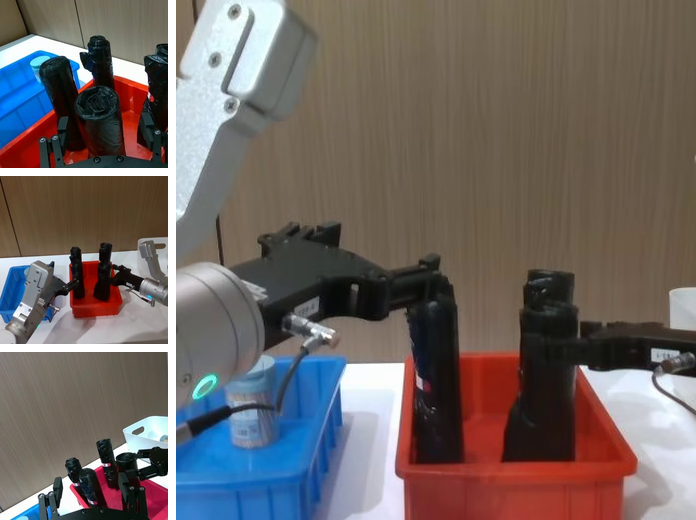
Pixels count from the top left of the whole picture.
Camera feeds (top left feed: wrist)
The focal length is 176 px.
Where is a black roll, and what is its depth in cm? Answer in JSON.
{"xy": [99, 120], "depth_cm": 14.3}
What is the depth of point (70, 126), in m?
0.27
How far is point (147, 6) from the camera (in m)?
0.42
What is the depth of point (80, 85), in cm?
47.5
